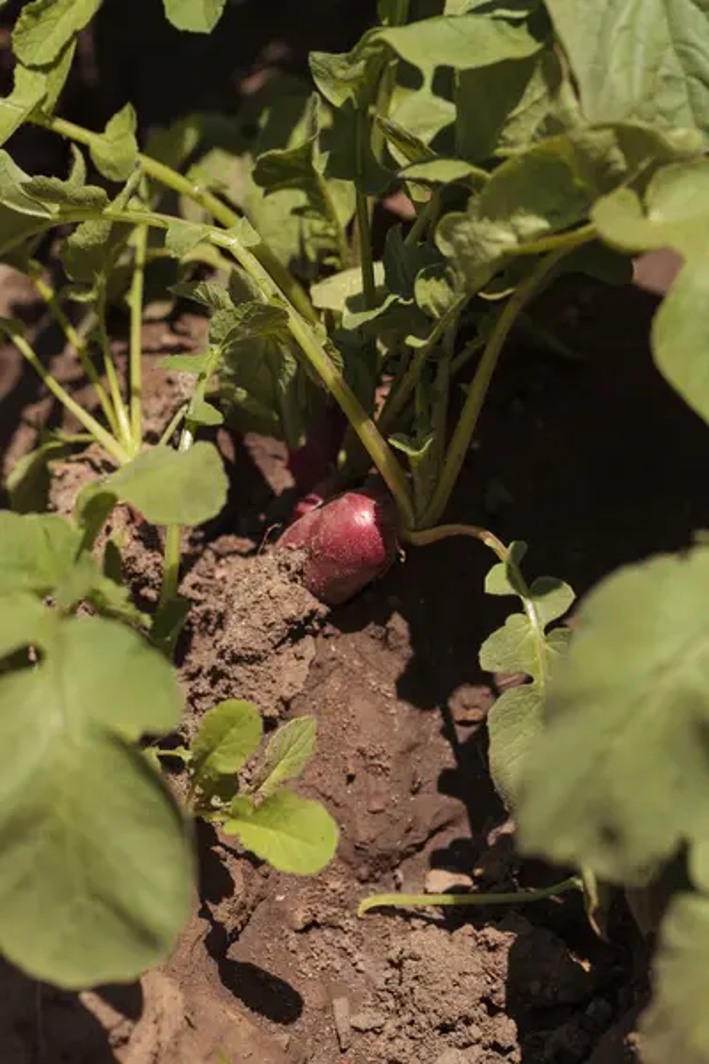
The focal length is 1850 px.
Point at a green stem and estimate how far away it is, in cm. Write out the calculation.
Location: (302, 343)
Endpoints: (117, 208), (412, 524)
Apparent size = sqrt((412 - 117)^2 + (524 - 208)^2) = 432 px
Real size: about 10.9 cm
Distance = focal length * real size / apparent size = 1850 * 10.9 / 432 = 46.7 cm
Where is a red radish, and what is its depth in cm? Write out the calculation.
Location: (346, 543)
Endpoints: (307, 587), (389, 495)
Apparent size = sqrt((389 - 307)^2 + (587 - 495)^2) = 123 px
Real size: about 3.2 cm
Distance = focal length * real size / apparent size = 1850 * 3.2 / 123 = 48.1 cm
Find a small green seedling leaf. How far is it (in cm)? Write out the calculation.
Location: (527, 660)
Endpoints: (507, 800), (525, 545)
Apparent size = sqrt((525 - 507)^2 + (800 - 545)^2) = 256 px
Real size: about 6.0 cm
Distance = focal length * real size / apparent size = 1850 * 6.0 / 256 = 43.4 cm
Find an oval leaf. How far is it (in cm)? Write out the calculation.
Location: (286, 832)
Endpoints: (231, 813), (335, 848)
Apparent size = sqrt((335 - 231)^2 + (848 - 813)^2) = 110 px
Real size: about 2.5 cm
Distance = focal length * real size / apparent size = 1850 * 2.5 / 110 = 42.0 cm
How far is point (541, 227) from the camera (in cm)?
40.3
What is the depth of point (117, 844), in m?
0.355
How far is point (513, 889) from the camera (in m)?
0.455
